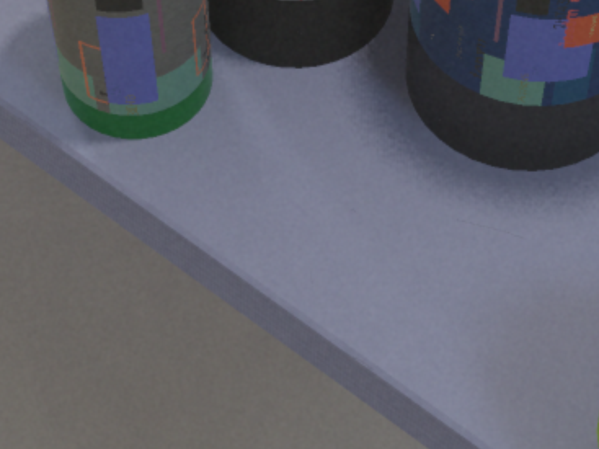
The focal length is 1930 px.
How far away from the viewer does the spot at pixel (333,40) sit?
Answer:
The z-distance from the camera to the spot at pixel (333,40) is 713 mm.
Estimate the real-world distance between the spot at pixel (108,75) and the spot at pixel (379,332).
Answer:
The segment joining the spot at pixel (108,75) and the spot at pixel (379,332) has a length of 130 mm.
How far is the spot at pixel (555,5) from where the picture was taken?
Answer:
The estimated depth of the spot at pixel (555,5) from the camera is 618 mm.
Range to the spot at pixel (108,75)?
Answer:
Measured from the camera, the spot at pixel (108,75) is 674 mm away.
need distance the spot at pixel (438,289) to the spot at pixel (333,40)
Answer:
The direct distance between the spot at pixel (438,289) and the spot at pixel (333,40) works out to 106 mm.
